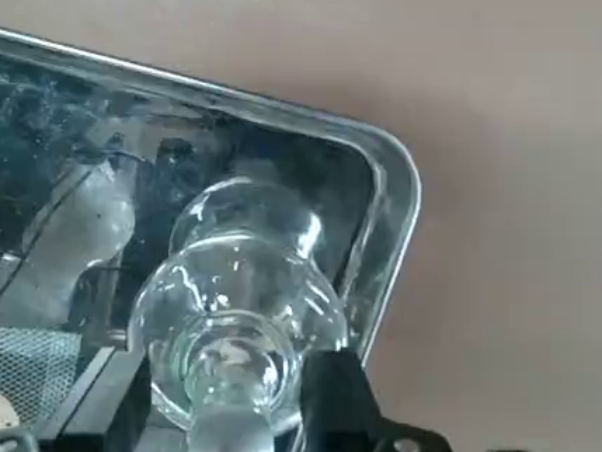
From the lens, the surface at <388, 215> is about 22.3 cm away.
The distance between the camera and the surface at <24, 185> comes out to 21.5 cm.
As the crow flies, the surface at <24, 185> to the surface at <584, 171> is 22.9 cm.
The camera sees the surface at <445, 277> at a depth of 23.9 cm.
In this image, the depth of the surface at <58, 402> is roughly 24.4 cm.
